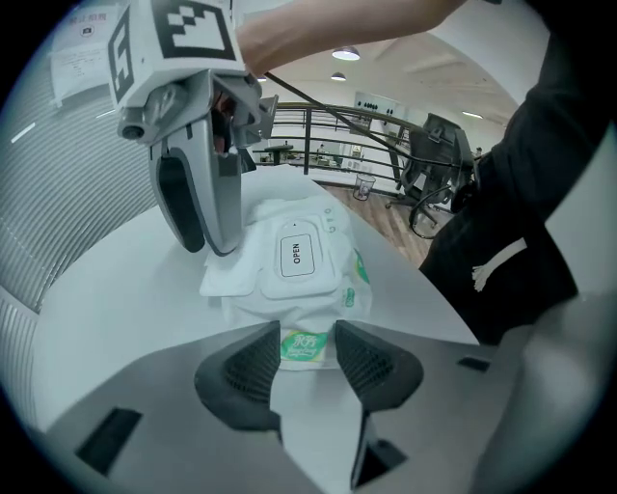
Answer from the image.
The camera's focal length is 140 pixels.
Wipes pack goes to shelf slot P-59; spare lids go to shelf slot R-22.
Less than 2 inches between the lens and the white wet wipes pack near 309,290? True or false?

false

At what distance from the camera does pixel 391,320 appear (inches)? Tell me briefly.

About 5.8 inches.

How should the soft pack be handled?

Hold it gently by its sides so the soft wrapper isn't crushed or torn.

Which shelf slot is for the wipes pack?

Slot P-59

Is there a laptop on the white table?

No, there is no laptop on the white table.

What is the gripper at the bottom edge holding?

It doesn't appear to be holding anything, as its two jaws are apart.

